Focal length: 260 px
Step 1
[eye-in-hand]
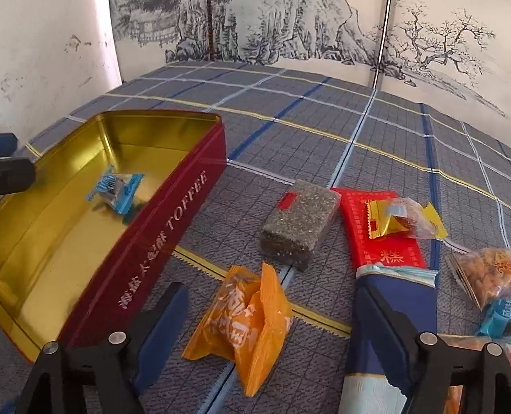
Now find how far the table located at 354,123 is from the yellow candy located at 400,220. I'd say 22.2 centimetres.
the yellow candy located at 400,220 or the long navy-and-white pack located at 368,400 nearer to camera The long navy-and-white pack.
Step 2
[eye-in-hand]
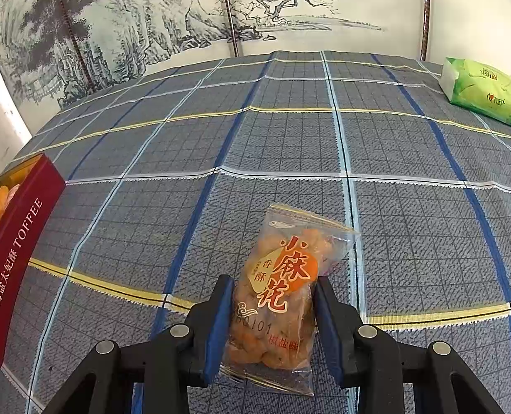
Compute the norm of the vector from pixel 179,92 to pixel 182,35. It's about 34.4 centimetres.
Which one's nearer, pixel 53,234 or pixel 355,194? Pixel 355,194, by the look of it.
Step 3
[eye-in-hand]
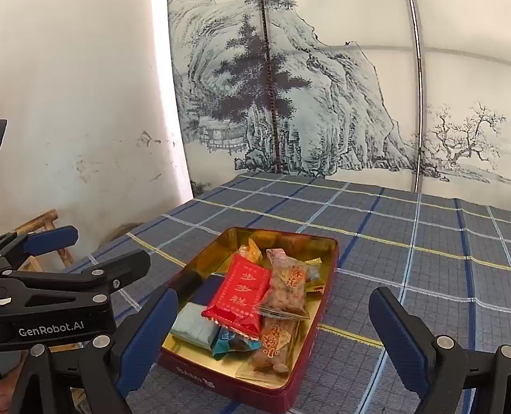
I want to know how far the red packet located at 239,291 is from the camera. The camera is 27.1 centimetres from the red packet located at 239,291.
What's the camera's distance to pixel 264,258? Around 39.8 centimetres.
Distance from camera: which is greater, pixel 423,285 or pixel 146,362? The farther one is pixel 423,285.
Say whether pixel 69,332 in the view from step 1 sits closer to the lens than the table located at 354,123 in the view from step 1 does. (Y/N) Y.
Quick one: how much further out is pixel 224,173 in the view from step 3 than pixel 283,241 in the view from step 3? Depth difference is 71.7 centimetres.
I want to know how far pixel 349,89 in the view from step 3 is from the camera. 69.8 centimetres from the camera.
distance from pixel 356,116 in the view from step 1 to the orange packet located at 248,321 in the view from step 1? It's about 34.1 centimetres.
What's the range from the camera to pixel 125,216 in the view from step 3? About 105.5 centimetres from the camera.
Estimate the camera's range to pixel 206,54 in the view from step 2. 60.2 centimetres, roughly.
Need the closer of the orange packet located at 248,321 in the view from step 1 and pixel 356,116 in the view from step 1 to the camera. Should be the orange packet located at 248,321 in the view from step 1.
